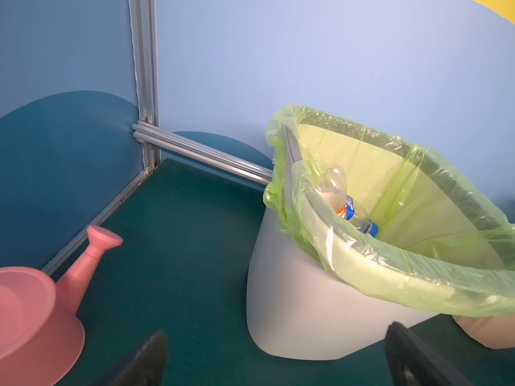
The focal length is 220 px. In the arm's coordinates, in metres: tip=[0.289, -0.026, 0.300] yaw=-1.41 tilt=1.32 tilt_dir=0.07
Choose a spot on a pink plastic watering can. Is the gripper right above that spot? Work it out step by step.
Pink plastic watering can: at (24, 311)
Where the gripper would land: below the image
Gap right in the image ≈ -0.188 m
Gap up in the image ≈ 0.060 m
Image right, in the arm's axes = (cos(yaw), sin(yaw)) = (cos(-1.41), sin(-1.41)) = (0.160, -0.987)
Image up, in the arm's axes = (-sin(yaw), cos(yaw)) = (0.987, 0.160)
Move = gap right * image right + gap up * image up = -0.188 * (0.160, -0.987) + 0.060 * (0.987, 0.160) = (0.029, 0.195) m
New position = tip + move = (0.289, -0.026) + (0.029, 0.195) = (0.318, 0.169) m
Distance to move = sqrt(0.029^2 + 0.195^2) = 0.197 m
Lined up (within 0.02 m)? 0.197 >= 0.02, so no
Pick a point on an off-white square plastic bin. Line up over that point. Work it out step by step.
Off-white square plastic bin: at (302, 300)
Where the gripper would land: below the image
Gap right in the image ≈ 0.070 m
Gap up in the image ≈ 0.076 m
Image right, in the arm's axes = (cos(yaw), sin(yaw)) = (cos(-1.41), sin(-1.41)) = (0.160, -0.987)
Image up, in the arm's axes = (-sin(yaw), cos(yaw)) = (0.987, 0.160)
Move = gap right * image right + gap up * image up = 0.070 * (0.160, -0.987) + 0.076 * (0.987, 0.160) = (0.086, -0.057) m
New position = tip + move = (0.289, -0.026) + (0.086, -0.057) = (0.375, -0.083) m
Distance to move = sqrt(0.086^2 + (-0.057)^2) = 0.103 m
Lined up before moving (within 0.02 m)? 0.103 >= 0.02, so no
